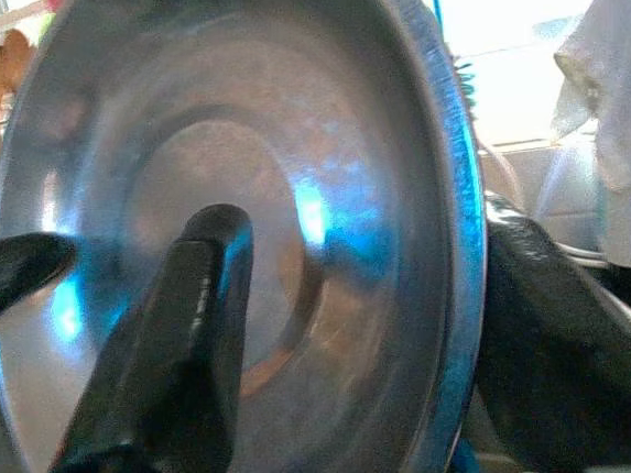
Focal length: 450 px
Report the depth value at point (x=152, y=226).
17.1 cm
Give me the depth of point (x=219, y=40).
14.1 cm
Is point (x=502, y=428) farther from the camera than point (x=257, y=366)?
No
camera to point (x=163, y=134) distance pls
16.5 cm
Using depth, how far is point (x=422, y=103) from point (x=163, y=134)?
12.3 cm
